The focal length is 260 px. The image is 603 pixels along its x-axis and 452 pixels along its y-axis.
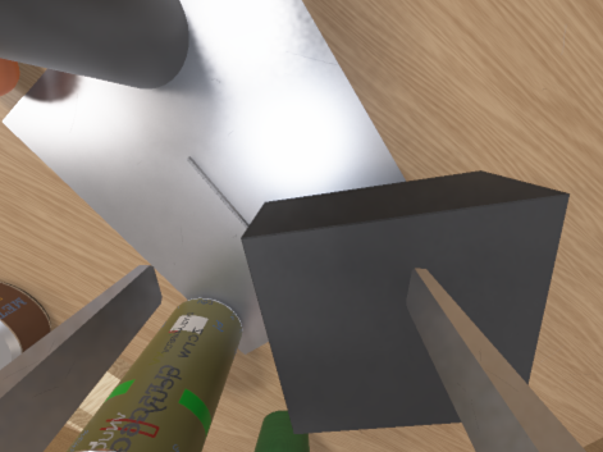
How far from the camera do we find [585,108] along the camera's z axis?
0.164 m

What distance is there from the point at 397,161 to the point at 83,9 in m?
0.175

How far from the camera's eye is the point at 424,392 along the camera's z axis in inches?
6.50

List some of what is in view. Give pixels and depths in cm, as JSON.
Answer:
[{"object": "mug", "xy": [87, 28], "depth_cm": 9.9}, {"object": "box", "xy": [360, 283], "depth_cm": 13.7}, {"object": "can", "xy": [163, 397], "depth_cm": 14.7}]

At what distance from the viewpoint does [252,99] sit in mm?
170

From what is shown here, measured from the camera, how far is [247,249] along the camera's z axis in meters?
0.133

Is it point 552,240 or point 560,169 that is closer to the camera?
point 552,240

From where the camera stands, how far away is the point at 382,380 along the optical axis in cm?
16.3

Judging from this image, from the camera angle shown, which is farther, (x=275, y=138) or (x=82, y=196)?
(x=82, y=196)

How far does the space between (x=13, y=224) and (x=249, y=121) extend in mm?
218

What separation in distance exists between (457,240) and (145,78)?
0.193 metres

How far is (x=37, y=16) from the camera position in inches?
3.27

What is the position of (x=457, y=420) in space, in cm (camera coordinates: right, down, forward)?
(10.8, 13.4, 17.3)

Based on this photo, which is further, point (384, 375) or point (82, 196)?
point (82, 196)

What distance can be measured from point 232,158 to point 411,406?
212mm

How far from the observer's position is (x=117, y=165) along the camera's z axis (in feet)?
0.628

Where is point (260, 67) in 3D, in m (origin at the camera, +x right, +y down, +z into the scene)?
(-0.026, -0.102, 0.164)

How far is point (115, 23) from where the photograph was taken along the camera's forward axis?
0.107 m
